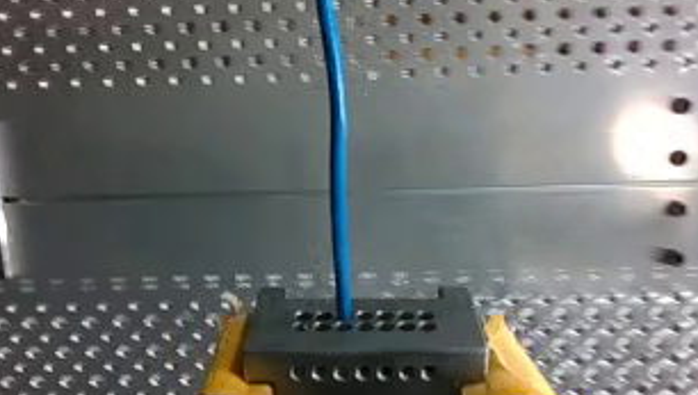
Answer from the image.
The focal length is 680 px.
**How far is the spot at pixel [461, 281] from me, looking through this camera?
1) 922 mm
2) 427 mm**
2

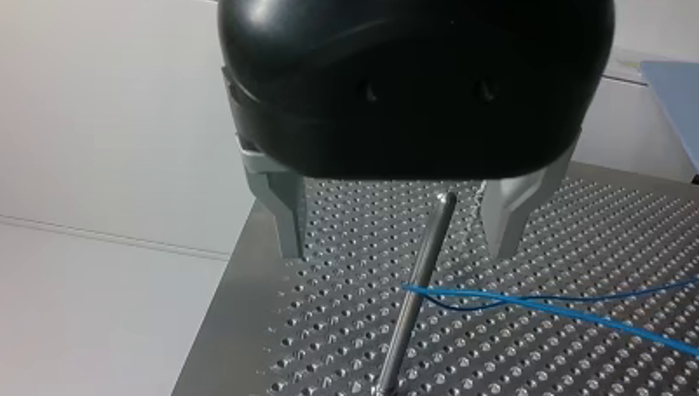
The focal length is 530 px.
**How far is the spot at pixel [108, 339] from me, looking through this camera?
1) 1775 mm
2) 1191 mm
3) 799 mm
4) 2645 mm**
2

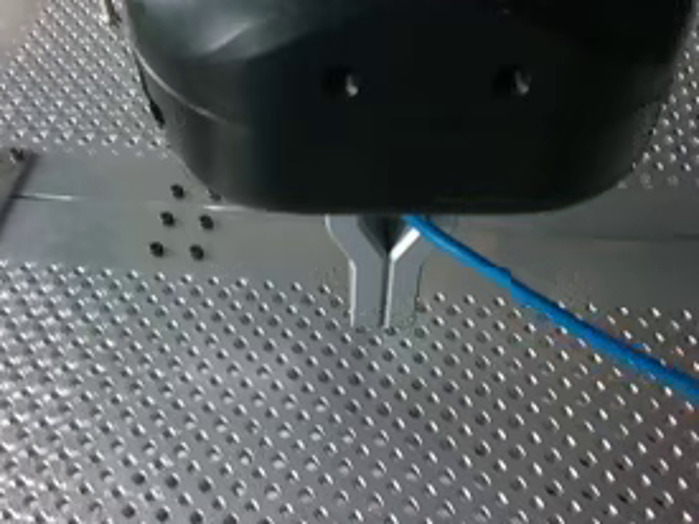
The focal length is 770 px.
**How far is the spot at pixel [324, 438] from me, looking through this camera?
1) 886 mm
2) 246 mm
3) 466 mm**
3

